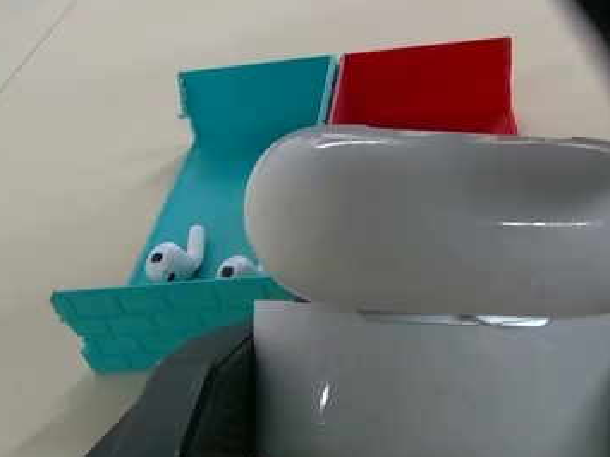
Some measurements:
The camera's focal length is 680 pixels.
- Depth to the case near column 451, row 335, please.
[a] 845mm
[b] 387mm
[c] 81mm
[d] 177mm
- c
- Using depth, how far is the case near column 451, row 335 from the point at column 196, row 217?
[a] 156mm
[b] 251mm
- b
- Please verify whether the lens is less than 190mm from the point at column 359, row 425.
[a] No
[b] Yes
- b
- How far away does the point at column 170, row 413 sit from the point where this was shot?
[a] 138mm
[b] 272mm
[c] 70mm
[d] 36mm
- c
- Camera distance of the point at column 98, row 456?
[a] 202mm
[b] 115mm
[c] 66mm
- c
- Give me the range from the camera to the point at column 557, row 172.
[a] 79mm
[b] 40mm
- a
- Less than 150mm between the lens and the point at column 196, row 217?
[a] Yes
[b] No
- b
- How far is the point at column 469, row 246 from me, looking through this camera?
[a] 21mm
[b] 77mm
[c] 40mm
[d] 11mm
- b
